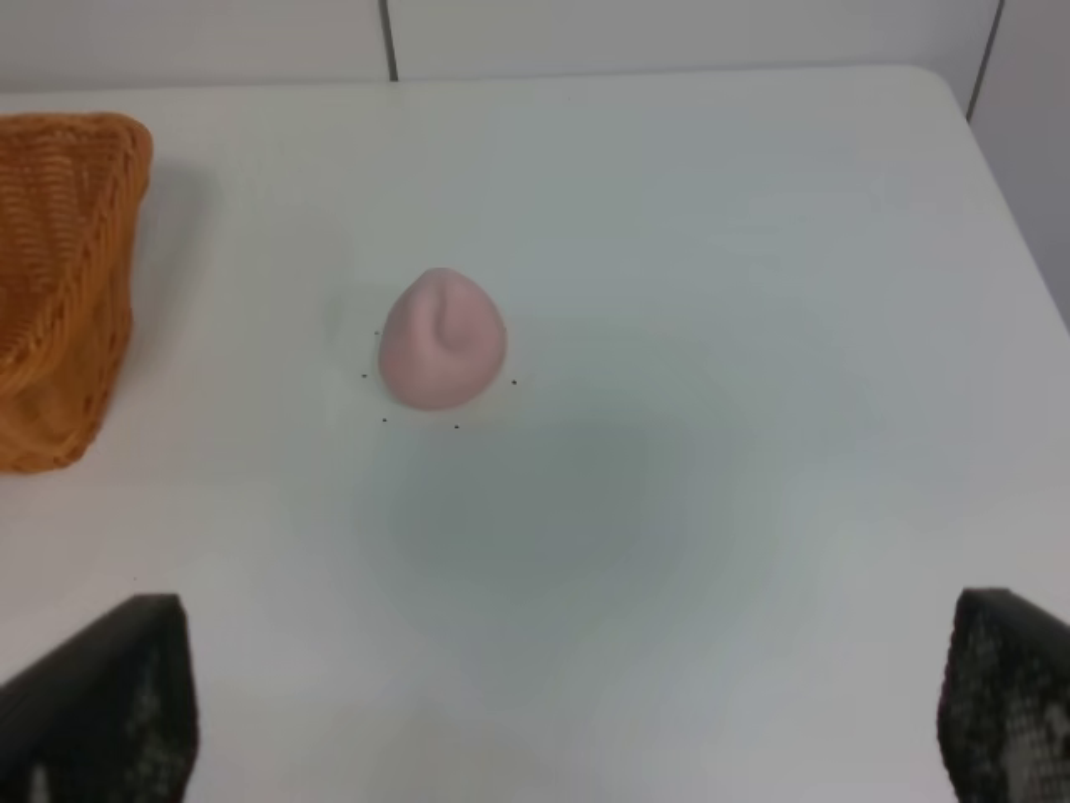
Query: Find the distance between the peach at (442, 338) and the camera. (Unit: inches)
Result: 18.9 inches
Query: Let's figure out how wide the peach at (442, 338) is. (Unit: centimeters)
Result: 6.7 centimeters
